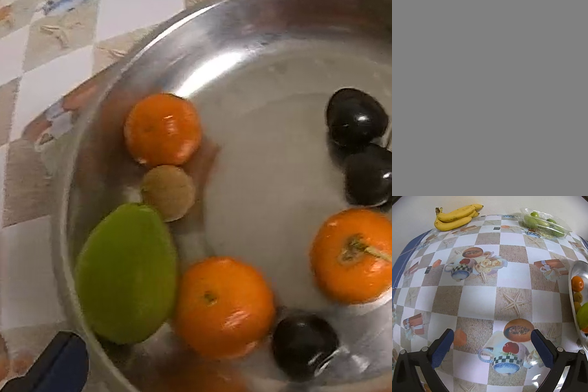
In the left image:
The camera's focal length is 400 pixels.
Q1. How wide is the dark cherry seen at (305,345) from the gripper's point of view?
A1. 0.027 m.

